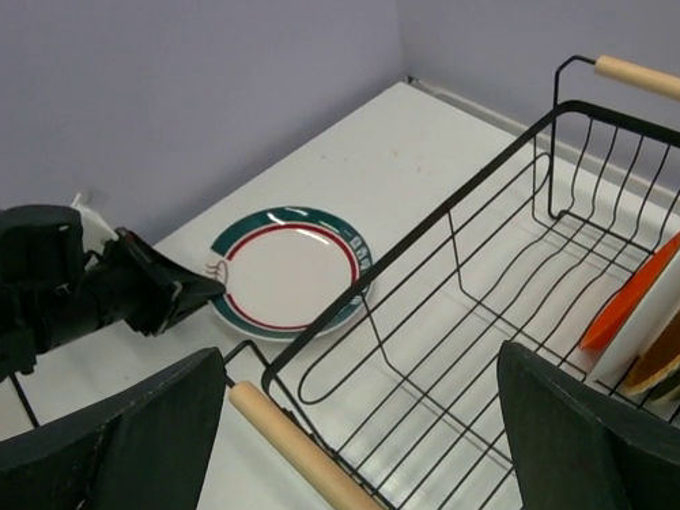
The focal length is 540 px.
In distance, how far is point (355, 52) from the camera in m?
0.85

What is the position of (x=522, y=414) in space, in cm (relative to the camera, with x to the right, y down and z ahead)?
(4.2, 3.7, 11.9)

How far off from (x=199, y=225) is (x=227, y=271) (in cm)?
11.6

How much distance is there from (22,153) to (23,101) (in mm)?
59

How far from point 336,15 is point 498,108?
0.27 m

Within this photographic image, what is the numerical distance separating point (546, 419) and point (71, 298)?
45.6 centimetres

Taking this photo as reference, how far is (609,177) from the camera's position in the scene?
665 millimetres

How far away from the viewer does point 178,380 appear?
117mm

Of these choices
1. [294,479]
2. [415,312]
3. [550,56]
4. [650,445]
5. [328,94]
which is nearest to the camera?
[650,445]

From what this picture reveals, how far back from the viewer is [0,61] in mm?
586

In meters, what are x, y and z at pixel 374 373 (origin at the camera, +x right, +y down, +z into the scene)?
(0.036, 0.124, 0.554)

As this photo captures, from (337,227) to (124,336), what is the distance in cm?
29.0

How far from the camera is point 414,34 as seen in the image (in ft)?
2.85

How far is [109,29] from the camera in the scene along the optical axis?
2.077 ft

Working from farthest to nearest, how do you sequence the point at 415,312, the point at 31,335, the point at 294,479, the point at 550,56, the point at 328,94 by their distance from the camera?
1. the point at 328,94
2. the point at 550,56
3. the point at 415,312
4. the point at 294,479
5. the point at 31,335

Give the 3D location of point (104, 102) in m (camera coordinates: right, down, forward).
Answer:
(-0.279, -0.180, 0.667)

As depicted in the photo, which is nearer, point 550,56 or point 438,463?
point 438,463

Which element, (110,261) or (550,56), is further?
(550,56)

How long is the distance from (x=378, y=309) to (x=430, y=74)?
0.47 metres

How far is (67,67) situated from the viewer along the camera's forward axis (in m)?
0.62

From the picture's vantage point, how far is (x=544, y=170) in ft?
2.28

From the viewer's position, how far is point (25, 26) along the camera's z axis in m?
0.58

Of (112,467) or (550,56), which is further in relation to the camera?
(550,56)
